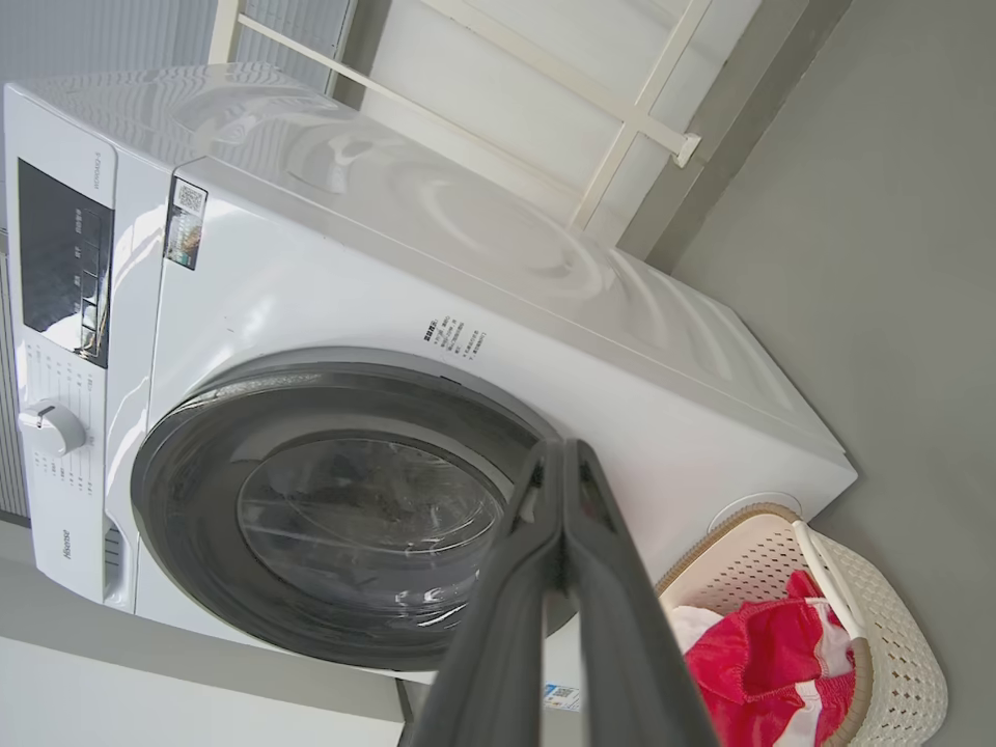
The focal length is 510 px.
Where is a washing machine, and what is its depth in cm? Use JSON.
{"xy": [317, 325], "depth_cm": 42.0}
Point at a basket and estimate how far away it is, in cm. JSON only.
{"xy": [732, 572], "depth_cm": 55.3}
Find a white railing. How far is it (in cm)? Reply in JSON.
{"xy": [635, 117], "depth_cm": 111.4}
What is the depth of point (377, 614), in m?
0.634
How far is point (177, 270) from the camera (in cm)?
39.1
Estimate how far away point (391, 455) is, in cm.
53.0
